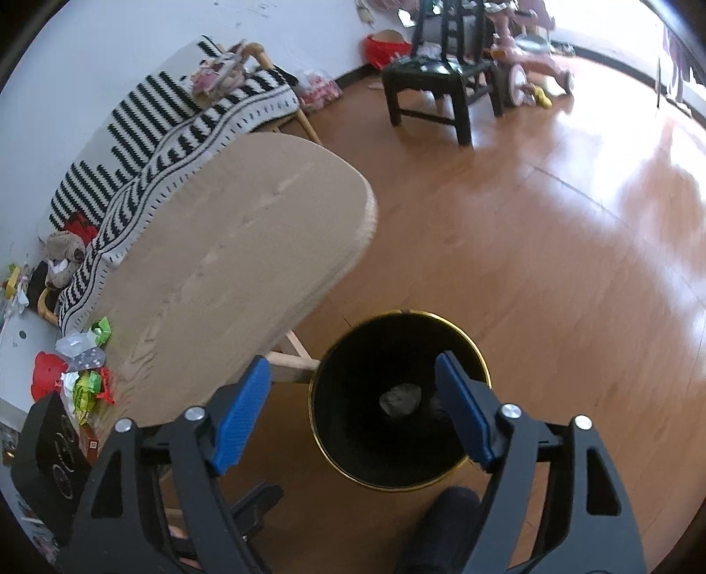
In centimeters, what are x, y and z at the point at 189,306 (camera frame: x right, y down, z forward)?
(-18.8, 1.9, 26.6)

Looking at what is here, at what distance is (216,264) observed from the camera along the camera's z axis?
27.9 cm

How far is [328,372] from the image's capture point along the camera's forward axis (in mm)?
398

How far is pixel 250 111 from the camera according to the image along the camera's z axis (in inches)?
32.80

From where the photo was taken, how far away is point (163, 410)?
0.210 m

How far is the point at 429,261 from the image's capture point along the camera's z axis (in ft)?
2.317

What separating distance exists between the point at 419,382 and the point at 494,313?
24.1cm

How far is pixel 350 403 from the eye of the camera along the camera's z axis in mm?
472

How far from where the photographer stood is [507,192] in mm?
714

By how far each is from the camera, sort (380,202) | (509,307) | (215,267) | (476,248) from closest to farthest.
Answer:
(215,267)
(509,307)
(476,248)
(380,202)

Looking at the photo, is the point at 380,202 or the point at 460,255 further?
the point at 380,202

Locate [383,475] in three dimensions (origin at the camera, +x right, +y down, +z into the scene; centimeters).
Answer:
(4.0, 26.3, 31.5)

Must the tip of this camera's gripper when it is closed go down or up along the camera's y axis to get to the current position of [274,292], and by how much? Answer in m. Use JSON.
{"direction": "up", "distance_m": 0.033}

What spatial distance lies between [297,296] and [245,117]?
3.263 feet

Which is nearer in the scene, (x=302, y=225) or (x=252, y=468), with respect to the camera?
(x=302, y=225)

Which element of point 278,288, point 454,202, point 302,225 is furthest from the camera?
point 454,202

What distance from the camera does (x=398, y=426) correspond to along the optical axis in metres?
0.506

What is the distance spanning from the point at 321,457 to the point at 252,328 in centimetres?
50.5

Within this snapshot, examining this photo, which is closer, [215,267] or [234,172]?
[215,267]

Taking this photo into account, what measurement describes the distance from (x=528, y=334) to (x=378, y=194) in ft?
2.145

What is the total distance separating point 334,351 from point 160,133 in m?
1.507

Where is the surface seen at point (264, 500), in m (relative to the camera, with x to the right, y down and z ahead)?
(-0.049, 0.115, 0.108)

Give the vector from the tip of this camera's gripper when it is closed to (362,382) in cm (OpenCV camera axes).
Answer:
(1.3, 14.3, 37.0)

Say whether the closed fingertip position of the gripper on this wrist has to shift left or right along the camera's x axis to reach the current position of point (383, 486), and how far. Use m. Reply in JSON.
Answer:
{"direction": "right", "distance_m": 0.033}

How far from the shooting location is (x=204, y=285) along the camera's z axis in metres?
0.270

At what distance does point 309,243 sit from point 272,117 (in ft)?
3.208

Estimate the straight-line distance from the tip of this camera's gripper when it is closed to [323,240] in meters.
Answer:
0.131
